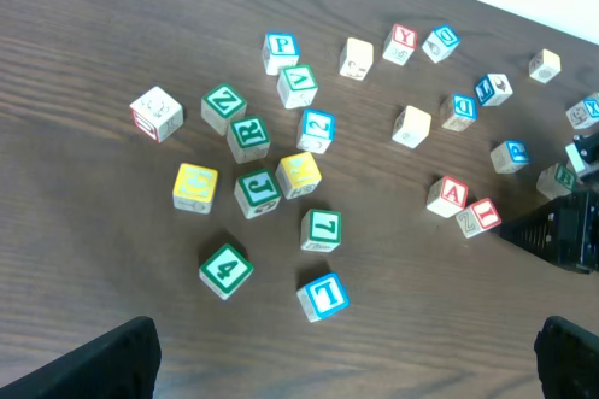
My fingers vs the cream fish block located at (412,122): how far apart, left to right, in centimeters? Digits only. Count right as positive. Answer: 7.3
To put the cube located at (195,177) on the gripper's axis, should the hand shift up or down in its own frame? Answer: down
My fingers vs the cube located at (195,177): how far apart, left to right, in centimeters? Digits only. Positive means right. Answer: -12.3
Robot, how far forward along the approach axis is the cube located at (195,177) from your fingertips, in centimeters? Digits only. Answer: 22.7
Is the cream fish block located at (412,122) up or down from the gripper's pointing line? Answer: down
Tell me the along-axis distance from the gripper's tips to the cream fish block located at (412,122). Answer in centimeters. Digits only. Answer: 34.8
